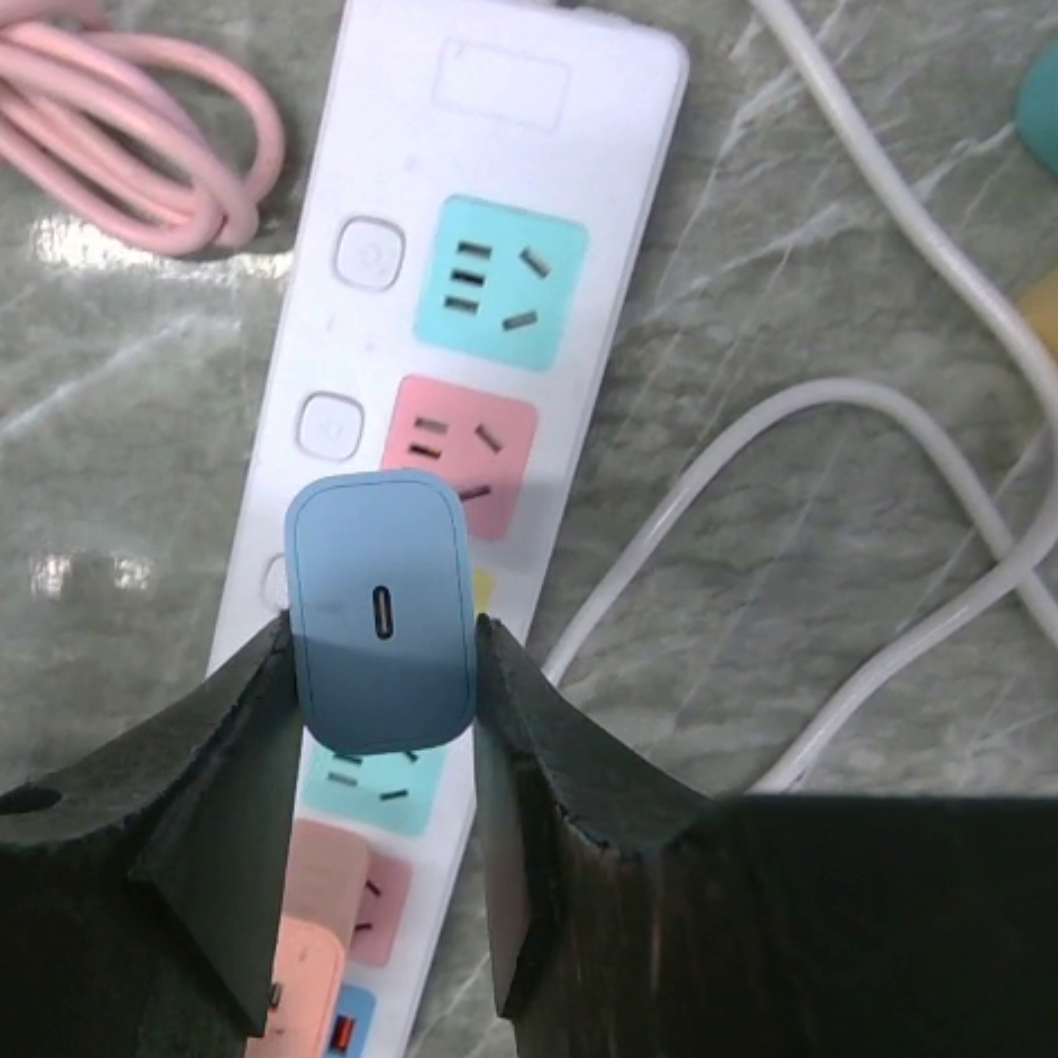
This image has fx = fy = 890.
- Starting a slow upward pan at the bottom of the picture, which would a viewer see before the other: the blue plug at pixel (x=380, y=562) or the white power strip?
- the blue plug
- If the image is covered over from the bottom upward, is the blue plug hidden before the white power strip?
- yes
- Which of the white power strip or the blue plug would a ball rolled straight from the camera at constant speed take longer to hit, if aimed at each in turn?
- the white power strip
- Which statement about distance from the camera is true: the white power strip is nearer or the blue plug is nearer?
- the blue plug is nearer
